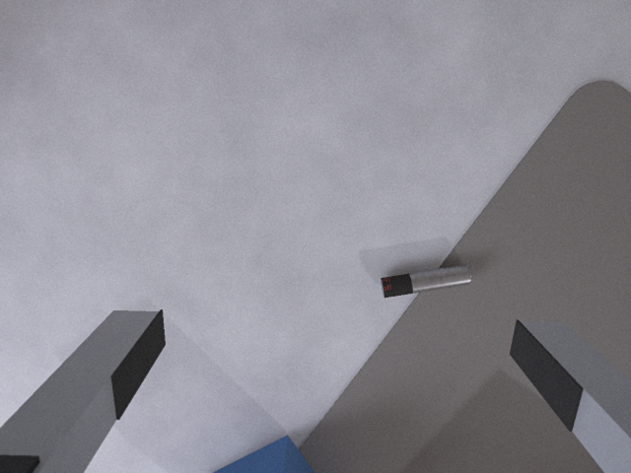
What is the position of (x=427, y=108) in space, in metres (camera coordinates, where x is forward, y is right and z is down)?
(0.201, 0.054, -0.061)

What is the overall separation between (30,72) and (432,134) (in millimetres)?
195

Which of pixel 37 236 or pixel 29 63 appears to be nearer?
pixel 29 63

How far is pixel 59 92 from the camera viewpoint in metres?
0.202

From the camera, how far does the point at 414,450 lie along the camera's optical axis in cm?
24.9

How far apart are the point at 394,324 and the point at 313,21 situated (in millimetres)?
158

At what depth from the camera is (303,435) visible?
24.9 centimetres

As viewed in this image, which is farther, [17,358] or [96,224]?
[17,358]

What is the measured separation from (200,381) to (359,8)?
211 millimetres

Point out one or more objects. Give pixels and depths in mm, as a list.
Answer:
- battery (425,281): 212 mm

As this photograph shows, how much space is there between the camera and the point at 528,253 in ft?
0.715

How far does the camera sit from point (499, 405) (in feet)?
0.790

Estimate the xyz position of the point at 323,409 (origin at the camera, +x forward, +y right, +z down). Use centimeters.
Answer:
(24.4, 0.5, 10.0)

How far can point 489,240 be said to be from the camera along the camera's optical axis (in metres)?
0.216

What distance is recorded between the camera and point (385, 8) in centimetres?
19.1

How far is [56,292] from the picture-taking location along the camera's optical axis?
0.749 feet

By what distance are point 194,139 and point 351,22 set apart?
92 mm

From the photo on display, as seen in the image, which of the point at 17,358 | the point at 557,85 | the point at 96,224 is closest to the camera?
the point at 557,85
